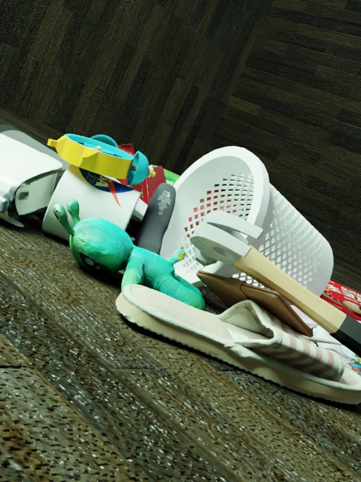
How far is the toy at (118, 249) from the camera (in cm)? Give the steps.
Edge pixels: (55, 205), (204, 308)
Actual span ≈ 19.9 cm
Apparent span = √((204 − 55)² + (308 − 205)²) = 181 px
Focal length ≈ 610 px
Depth = focal length × actual span ÷ apparent span = 610 × 19.9 ÷ 181 = 67.1 cm
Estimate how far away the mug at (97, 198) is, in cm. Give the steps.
Edge pixels: (51, 196), (127, 224)
Actual span ≈ 10.2 cm
Apparent span = √((127 − 51)² + (224 − 196)²) = 81 px
Depth = focal length × actual span ÷ apparent span = 610 × 10.2 ÷ 81 = 76.8 cm
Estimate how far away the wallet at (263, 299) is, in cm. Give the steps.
Edge pixels: (197, 272), (312, 335)
Actual span ≈ 14.2 cm
Apparent span = √((312 − 197)² + (335 − 272)²) = 131 px
Depth = focal length × actual span ÷ apparent span = 610 × 14.2 ÷ 131 = 66.1 cm
